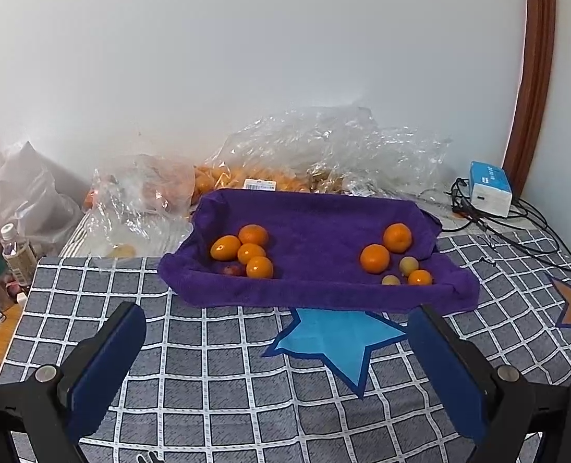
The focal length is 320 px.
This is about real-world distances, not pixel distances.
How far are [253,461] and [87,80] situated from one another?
2.216 ft

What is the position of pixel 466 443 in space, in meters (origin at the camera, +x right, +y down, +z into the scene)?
(0.173, 0.206, 0.220)

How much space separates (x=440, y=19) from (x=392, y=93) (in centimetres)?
20.2

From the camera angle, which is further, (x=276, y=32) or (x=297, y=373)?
(x=276, y=32)

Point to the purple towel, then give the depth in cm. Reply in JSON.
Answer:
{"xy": [319, 228], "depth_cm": 49.8}

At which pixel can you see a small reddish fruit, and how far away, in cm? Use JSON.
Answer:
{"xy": [231, 270], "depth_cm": 38.4}

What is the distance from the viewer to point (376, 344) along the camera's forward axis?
0.332 meters

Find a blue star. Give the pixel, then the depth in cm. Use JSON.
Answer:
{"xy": [335, 340], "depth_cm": 33.6}

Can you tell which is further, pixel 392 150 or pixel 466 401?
pixel 392 150

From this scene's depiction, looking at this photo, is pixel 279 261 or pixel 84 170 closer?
pixel 279 261

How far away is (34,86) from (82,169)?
229mm

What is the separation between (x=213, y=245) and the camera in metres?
0.421

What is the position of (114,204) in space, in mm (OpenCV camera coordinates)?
(-263, -39, 444)

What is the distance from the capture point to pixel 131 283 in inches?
14.87

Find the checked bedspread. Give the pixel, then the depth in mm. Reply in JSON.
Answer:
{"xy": [230, 415], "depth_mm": 255}

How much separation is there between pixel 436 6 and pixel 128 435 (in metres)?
0.816

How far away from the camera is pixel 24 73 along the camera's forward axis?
456mm

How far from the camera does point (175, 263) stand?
1.175ft

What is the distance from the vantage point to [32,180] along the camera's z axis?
0.464m

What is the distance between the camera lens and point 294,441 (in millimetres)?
235

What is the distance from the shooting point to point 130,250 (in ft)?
1.398
